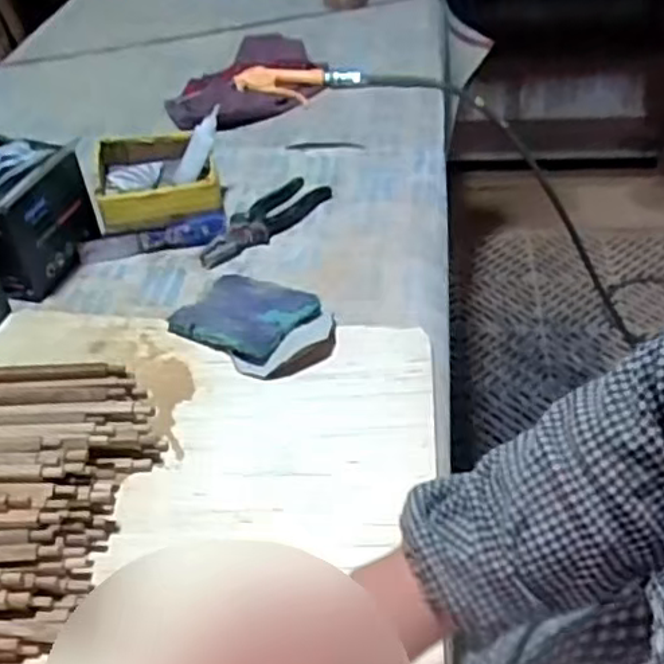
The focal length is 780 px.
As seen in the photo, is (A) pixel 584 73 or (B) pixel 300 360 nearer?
(B) pixel 300 360

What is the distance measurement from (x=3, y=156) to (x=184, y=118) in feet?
1.165

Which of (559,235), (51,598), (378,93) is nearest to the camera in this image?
(51,598)

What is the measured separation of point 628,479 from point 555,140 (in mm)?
1820

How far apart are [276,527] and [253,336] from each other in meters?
0.201

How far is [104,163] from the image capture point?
3.096 ft

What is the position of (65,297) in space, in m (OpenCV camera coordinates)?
(-0.280, -0.036, 0.826)

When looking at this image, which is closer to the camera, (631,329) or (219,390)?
(219,390)

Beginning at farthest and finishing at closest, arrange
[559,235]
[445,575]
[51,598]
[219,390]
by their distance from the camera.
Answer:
[559,235] > [219,390] > [51,598] > [445,575]

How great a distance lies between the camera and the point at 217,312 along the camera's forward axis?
30.30 inches

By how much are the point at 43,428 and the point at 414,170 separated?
54.1 centimetres

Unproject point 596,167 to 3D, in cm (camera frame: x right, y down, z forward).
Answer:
(72.4, -45.1, 213.9)

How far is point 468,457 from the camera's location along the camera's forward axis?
5.008 ft

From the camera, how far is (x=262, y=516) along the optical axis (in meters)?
0.604

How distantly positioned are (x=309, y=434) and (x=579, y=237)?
1419 millimetres

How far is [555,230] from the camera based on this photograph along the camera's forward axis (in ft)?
6.361

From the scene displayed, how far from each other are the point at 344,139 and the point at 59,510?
62.6cm

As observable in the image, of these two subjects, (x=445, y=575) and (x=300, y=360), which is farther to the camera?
(x=300, y=360)

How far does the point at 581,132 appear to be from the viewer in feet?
6.540

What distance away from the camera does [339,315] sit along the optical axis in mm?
767

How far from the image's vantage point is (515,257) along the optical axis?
74.39 inches

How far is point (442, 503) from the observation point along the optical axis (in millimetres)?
396

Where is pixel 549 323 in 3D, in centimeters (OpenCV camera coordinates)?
(48.5, -2.0, 174.5)
